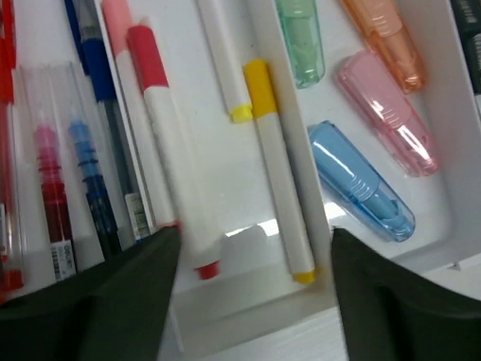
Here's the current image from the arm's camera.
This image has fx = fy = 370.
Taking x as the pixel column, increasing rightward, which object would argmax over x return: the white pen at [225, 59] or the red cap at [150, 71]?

The white pen

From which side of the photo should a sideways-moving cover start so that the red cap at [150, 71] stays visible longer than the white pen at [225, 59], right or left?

Right

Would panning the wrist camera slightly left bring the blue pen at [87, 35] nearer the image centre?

Yes

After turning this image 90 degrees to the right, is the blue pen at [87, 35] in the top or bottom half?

Top

